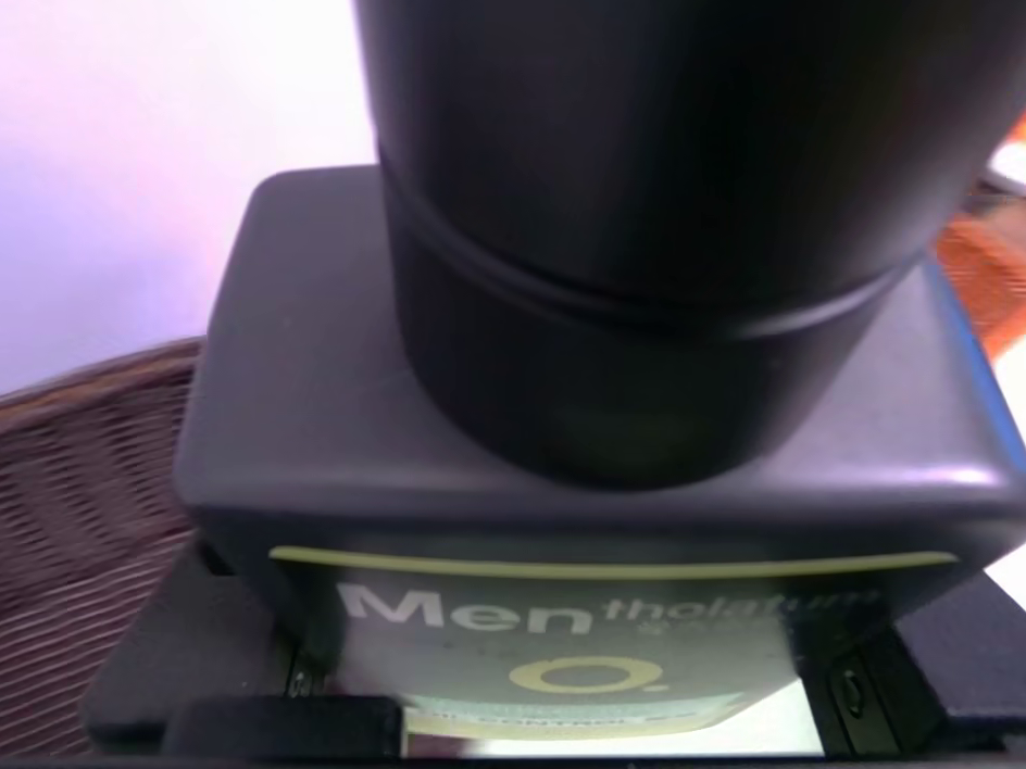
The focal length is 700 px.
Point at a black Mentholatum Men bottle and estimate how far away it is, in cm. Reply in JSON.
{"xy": [602, 450], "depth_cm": 7.1}
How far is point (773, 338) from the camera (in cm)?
6.1
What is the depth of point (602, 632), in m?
0.100
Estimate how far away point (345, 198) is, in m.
0.103
